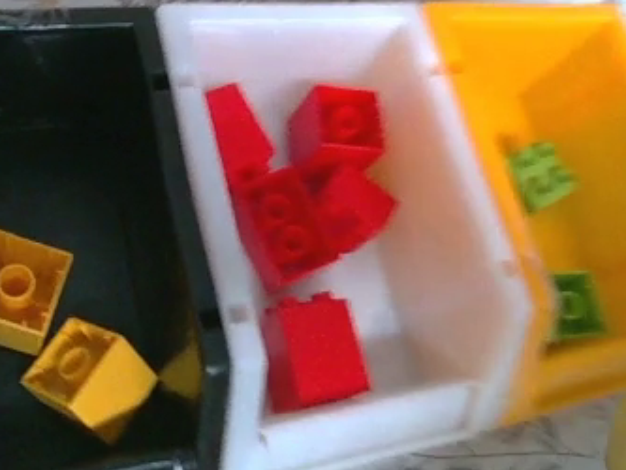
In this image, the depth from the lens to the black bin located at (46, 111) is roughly 31 centimeters.
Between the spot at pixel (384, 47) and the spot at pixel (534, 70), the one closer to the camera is the spot at pixel (384, 47).
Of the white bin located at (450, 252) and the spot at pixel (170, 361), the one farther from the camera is the white bin located at (450, 252).
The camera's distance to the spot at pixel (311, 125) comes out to 33 centimeters.
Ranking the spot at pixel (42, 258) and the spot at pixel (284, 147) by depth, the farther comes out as the spot at pixel (284, 147).
